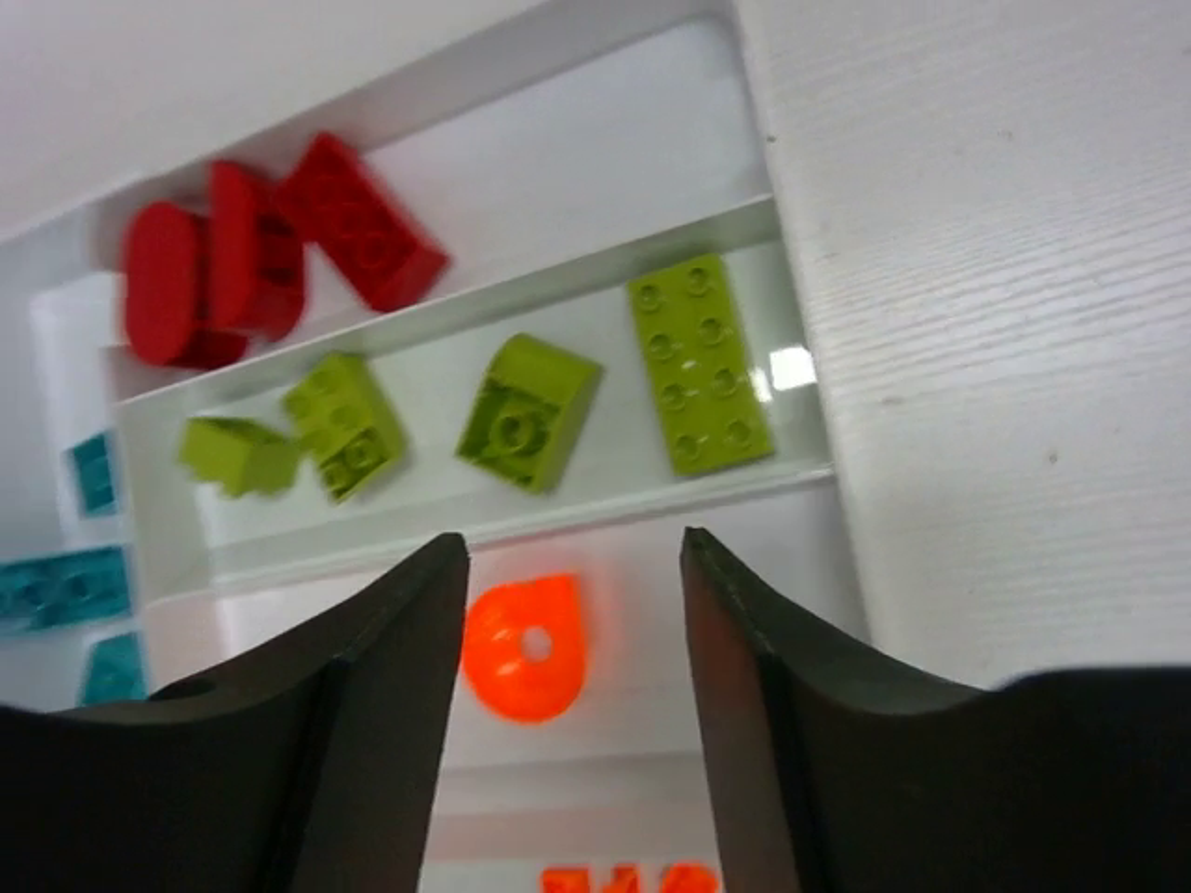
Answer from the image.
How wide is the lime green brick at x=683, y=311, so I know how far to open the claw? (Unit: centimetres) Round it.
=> Probably around 3 cm.
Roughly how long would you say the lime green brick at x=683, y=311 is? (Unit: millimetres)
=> 63 mm end to end.
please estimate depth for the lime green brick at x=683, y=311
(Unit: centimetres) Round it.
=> Approximately 23 cm.
